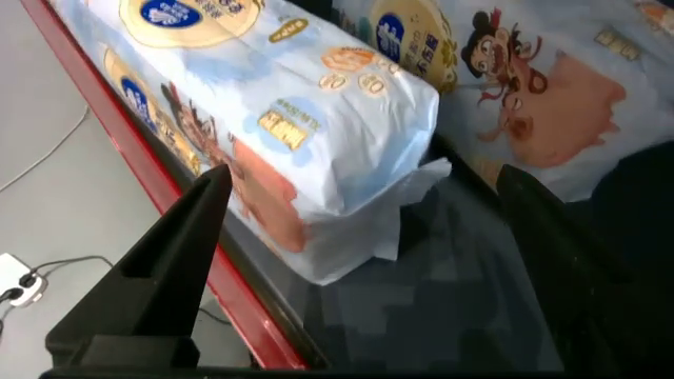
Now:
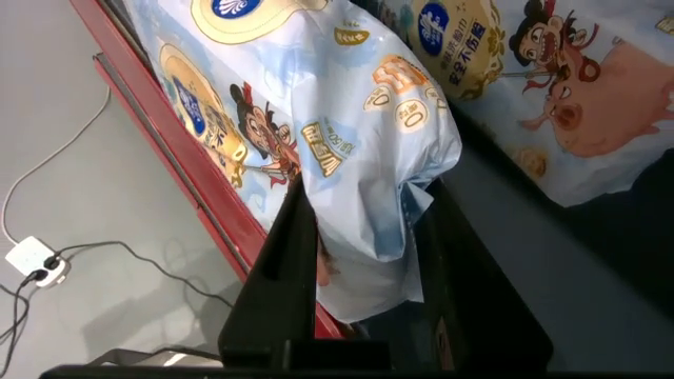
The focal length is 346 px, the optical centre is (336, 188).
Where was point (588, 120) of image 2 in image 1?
[539, 132]
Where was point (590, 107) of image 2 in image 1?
[540, 119]
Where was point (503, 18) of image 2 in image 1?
[454, 30]
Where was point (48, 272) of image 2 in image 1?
[24, 290]
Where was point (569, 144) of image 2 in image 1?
[523, 156]
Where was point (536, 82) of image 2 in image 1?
[490, 94]
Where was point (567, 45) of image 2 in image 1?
[514, 57]
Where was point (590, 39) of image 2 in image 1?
[535, 51]
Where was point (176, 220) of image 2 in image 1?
hidden
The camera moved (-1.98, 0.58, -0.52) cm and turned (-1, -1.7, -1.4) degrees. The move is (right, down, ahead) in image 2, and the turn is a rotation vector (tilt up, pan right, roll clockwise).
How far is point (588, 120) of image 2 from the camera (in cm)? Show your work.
Same point in image 1: (539, 132)
Lens distortion: small
With the camera's turn undone = (539, 132) rotated by (1, 1.7, 1.4) degrees = (555, 130)
Disparity in x = 555 - 588 = -33 px
Pixels from centre = 555 - 336 = 219 px
Depth = (focal length × move right - pixels from centre × move ahead) / disparity = (346 × (-1.98) - 219 × (-0.52)) / (-33) = (-685.08 - (-113.88)) / (-33) = -571.2 / (-33) = 17.3 cm
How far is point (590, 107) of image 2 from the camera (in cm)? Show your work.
Same point in image 1: (540, 119)
Lens distortion: small
With the camera's turn undone = (540, 119) rotated by (1, 1.7, 1.4) degrees = (557, 117)
Disparity in x = 557 - 590 = -33 px
Pixels from centre = 557 - 336 = 221 px
Depth = (focal length × move right - pixels from centre × move ahead) / disparity = (346 × (-1.98) - 221 × (-0.52)) / (-33) = (-685.08 - (-114.92)) / (-33) = -570.16 / (-33) = 17.3 cm
